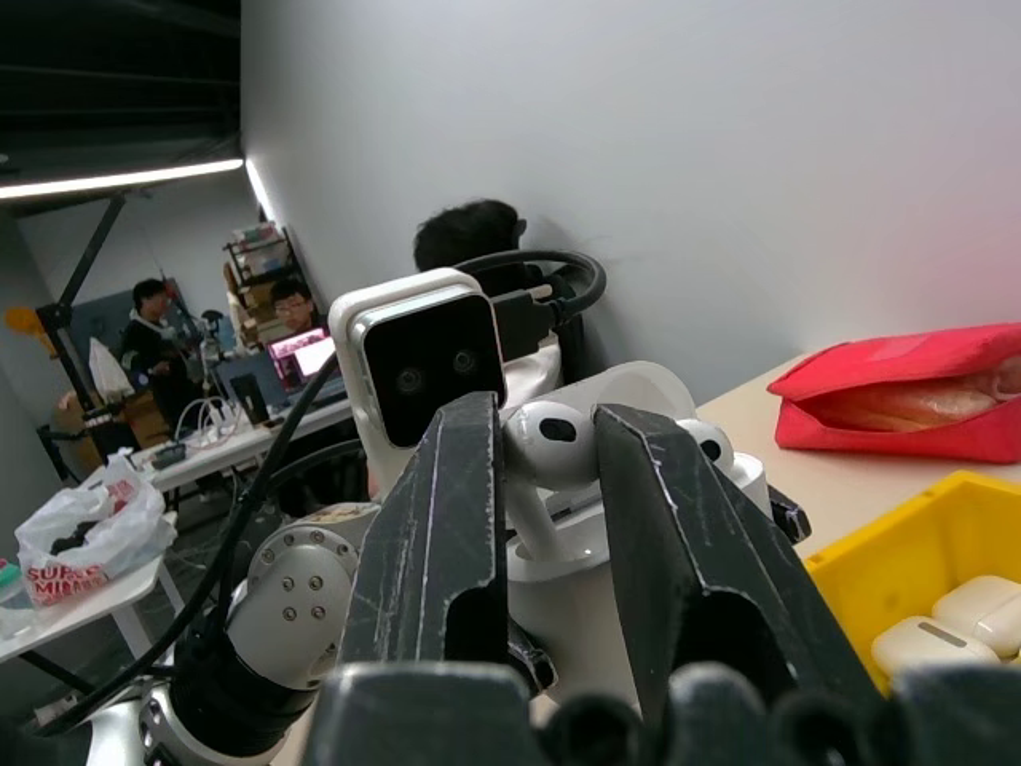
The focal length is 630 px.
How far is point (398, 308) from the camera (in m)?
0.183
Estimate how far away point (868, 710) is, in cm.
5.3
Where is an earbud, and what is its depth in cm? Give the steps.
Position in the image: (547, 438)
Edges: (545, 401), (553, 490)
Size in the image = sqrt((553 - 545)^2 + (490 - 401)^2) = 89 px
Real size ≈ 1.4 cm
Depth = focal length * real size / size in the image = 630 * 1.4 / 89 = 9.9 cm
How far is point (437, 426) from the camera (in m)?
0.084
